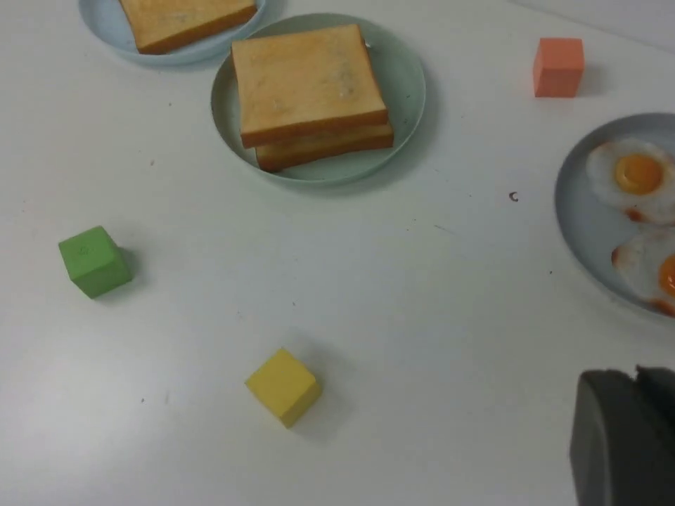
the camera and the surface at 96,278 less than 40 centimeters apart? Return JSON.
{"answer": false}
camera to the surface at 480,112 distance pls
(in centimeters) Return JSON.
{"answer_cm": 58.5}
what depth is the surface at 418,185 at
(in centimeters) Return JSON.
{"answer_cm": 55.1}
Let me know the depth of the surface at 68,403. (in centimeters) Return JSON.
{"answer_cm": 47.4}
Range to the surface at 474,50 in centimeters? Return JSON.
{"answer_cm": 61.9}
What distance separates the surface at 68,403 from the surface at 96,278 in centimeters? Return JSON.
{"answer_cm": 9.4}
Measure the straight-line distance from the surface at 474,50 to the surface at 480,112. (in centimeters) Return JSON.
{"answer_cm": 7.6}
